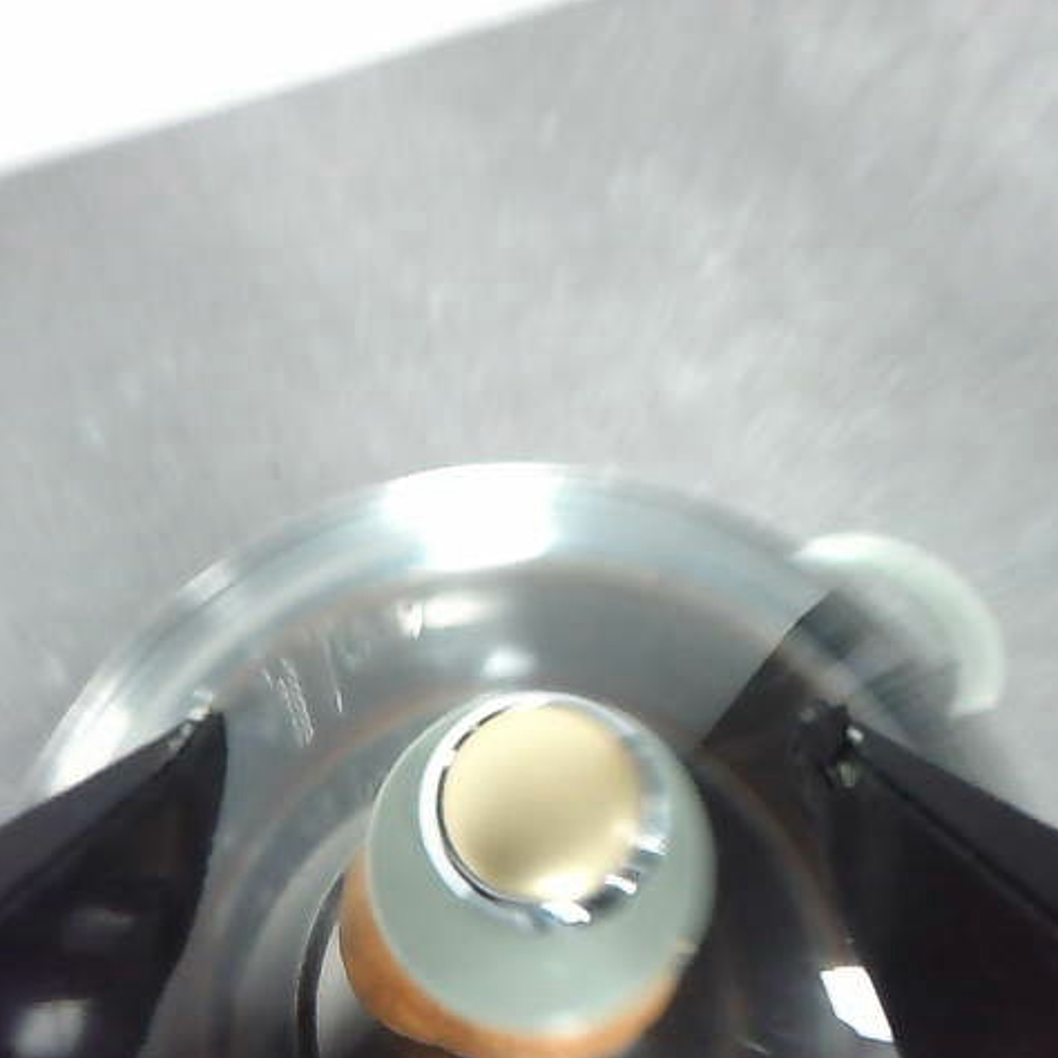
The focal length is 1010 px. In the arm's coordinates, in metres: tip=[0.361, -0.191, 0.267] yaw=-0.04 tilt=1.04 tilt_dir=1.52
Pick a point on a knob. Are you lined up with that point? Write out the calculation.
Knob: pixel (545, 813)
Where the gripper would land if it went straight down: (512, 915)
Offset right in the picture ≈ 0.006 m
Offset up in the picture ≈ 0.015 m
Picture right, in the arm's axes = (cos(yaw), sin(yaw)) = (cos(-0.04), sin(-0.04)) = (0.999, -0.040)
Picture up, in the arm's axes = (-sin(yaw), cos(yaw)) = (0.040, 0.999)
Move = offset right × picture right + offset up × picture up = 0.006 × (0.999, -0.040) + 0.015 × (0.040, 0.999) = (0.007, 0.015) m
New position = tip + move = (0.361, -0.191) + (0.007, 0.015) = (0.368, -0.176) m
Length of the move = √(0.007² + 0.015²) = 0.017 m
Lined up (within 0.02 m)? 0.017 < 0.02, so yes
